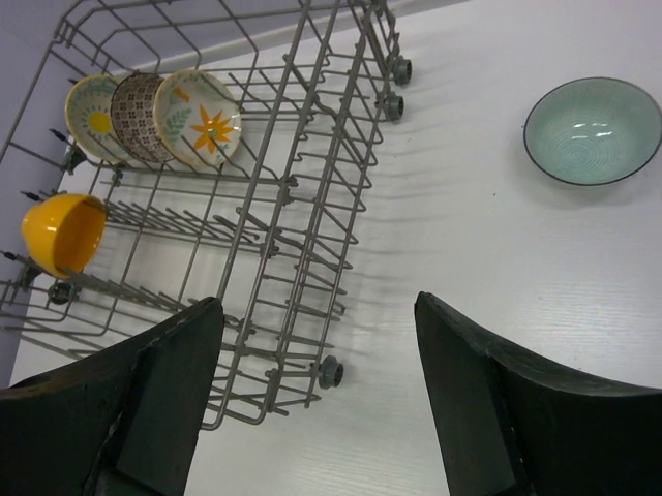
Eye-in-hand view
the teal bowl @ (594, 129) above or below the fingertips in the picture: above
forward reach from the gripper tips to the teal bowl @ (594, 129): 10.8 in
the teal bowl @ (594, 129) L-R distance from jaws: 10.6 in right
